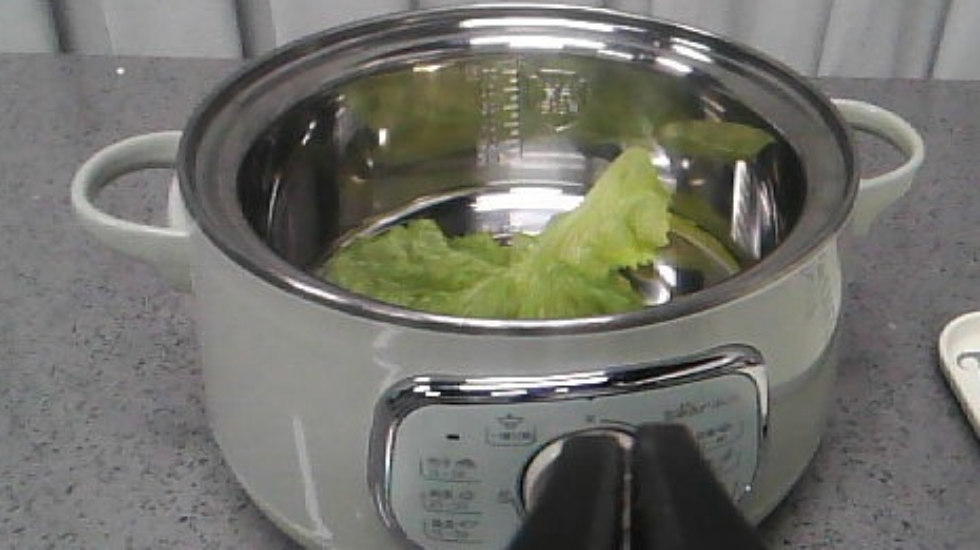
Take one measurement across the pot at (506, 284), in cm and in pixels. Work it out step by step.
True size ≈ 25.8 cm
Endpoints: (203, 365), (912, 176)
Apparent size = sqrt((912 - 203)^2 + (365 - 176)^2) = 734 px
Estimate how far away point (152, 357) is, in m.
0.466
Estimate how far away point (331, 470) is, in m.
0.315
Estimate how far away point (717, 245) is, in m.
0.451
